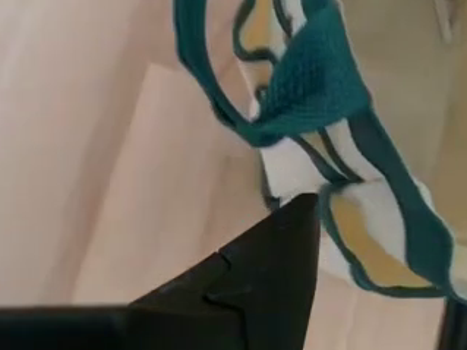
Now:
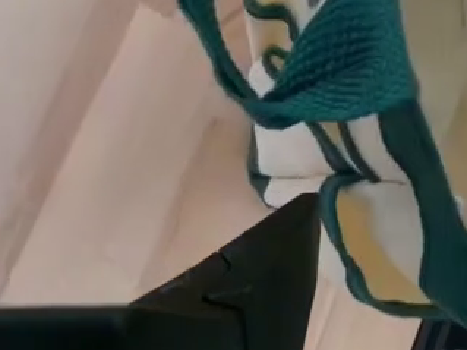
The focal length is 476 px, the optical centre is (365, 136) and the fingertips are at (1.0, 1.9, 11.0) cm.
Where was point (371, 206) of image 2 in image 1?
[361, 206]
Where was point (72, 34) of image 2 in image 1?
[97, 96]
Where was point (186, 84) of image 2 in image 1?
[198, 128]
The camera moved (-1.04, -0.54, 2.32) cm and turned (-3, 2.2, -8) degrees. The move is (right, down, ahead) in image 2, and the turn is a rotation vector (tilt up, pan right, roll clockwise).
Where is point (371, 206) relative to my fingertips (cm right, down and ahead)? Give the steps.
Same point in image 1: (361, 206)
Lens distortion: small
Without the rotation = (361, 206) rotated by (3, -2.2, 8) degrees = (335, 178)
Disparity in x = 335 - 371 = -36 px
Pixels from centre = 335 - 365 = -30 px
Depth = (focal length * move right - pixels from centre * move ahead) / disparity = (476 * (-1.04) - (-30) * 2.32) / (-36) = (-495.04 - (-69.6)) / (-36) = -425.44 / (-36) = 11.8 cm
Right of the camera = (x - centre x) * depth / focal length = (371 - 365) * 11.8 / 476 = 0.1 cm
Down from the camera = (y - centre y) * depth / focal length = (206 - 136) * 11.8 / 476 = 1.7 cm
From the fingertips = (right, down, depth) - fingertips = (0.1, 1.7, 11.8) - (1.0, 1.9, 11.0) = (-0.9, -0.2, 0.8) cm
Between the fingers? maybe
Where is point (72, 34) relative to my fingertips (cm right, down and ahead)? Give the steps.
Same point in image 1: (97, 96)
Lens distortion: small
Without the rotation = (97, 96) rotated by (3, -2.2, 8) degrees = (80, 30)
Disparity in x = 80 - 72 = 8 px, too small to triangulate
Depth ~ 19.3 cm
Right of the camera = (x - centre x) * depth / focal length = (72 - 365) * 19.3 / 476 = -11.9 cm
Down from the camera = (y - centre y) * depth / focal length = (34 - 136) * 19.3 / 476 = -4.1 cm
From the fingertips = (right, down, depth) - fingertips = (-11.9, -4.1, 19.3) - (1.0, 1.9, 11.0) = (-12.9, -6.0, 8.3) cm
Between the fingers? no
